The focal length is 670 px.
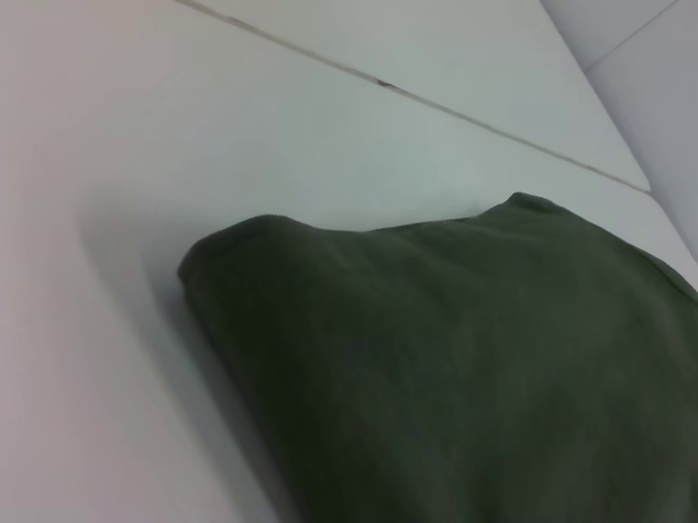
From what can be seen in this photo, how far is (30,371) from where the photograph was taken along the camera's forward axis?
6.51 inches

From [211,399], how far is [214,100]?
136 millimetres

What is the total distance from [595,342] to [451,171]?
17.0 centimetres

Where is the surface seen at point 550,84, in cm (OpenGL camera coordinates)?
(20.1, 17.7, -67.7)

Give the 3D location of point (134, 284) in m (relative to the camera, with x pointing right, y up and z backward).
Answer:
(-0.064, -0.007, -0.200)

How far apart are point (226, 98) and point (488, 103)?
0.29m

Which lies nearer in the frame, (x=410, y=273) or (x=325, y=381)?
(x=325, y=381)

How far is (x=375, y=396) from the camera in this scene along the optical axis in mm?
183

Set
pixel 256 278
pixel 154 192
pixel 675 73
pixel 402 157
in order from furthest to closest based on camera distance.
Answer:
pixel 675 73 > pixel 402 157 > pixel 154 192 > pixel 256 278

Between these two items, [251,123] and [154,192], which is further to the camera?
[251,123]

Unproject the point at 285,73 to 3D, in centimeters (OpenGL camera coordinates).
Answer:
(-3.1, 9.3, -33.0)

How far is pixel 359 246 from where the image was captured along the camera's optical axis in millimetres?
226

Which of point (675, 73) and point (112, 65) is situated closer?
point (112, 65)

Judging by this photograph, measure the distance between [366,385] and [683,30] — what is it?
0.73 m

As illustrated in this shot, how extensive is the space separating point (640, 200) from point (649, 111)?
0.461 ft

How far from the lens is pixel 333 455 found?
178mm

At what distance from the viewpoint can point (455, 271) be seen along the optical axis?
0.799ft

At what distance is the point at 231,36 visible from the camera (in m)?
0.31

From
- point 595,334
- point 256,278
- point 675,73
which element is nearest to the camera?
point 256,278

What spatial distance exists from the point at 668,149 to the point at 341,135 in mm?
551

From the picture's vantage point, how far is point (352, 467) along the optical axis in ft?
0.58

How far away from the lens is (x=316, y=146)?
31.4 centimetres

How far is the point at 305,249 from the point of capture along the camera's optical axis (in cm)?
19.8
